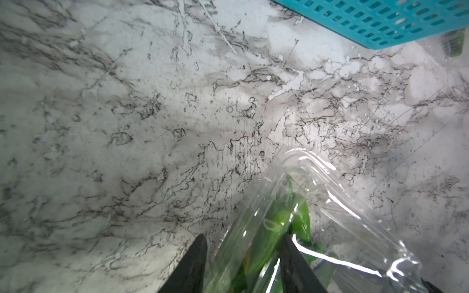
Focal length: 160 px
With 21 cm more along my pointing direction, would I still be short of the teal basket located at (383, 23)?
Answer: No.
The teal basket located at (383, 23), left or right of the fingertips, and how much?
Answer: Right by 12.7 cm.
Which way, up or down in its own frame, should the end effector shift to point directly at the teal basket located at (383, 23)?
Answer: Up.
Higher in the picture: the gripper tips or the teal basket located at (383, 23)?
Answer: The teal basket located at (383, 23).
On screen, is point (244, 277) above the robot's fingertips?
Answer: No.
